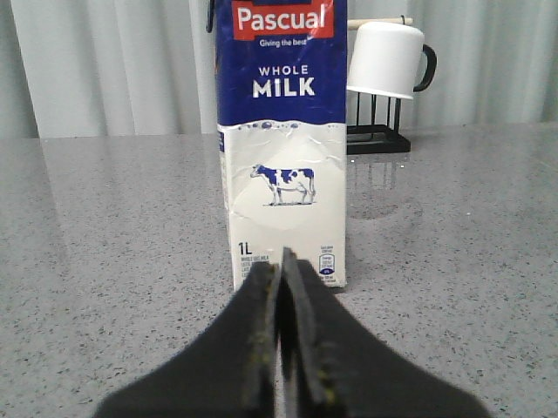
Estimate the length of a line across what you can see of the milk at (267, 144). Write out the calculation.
Real span ≈ 7.4 cm
Edges: (221, 144), (345, 144)
Apparent span = 345 - 221 = 124 px
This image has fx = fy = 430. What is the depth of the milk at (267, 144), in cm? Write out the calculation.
Depth = focal length * real span / apparent span = 430 * 7.4 / 124 = 25.7 cm
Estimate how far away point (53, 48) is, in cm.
70.7
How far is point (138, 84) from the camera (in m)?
0.739
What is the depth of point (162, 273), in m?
0.320
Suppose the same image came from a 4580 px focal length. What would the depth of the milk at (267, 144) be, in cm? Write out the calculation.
Depth = focal length * real span / apparent span = 4580 * 7.4 / 124 = 273.3 cm
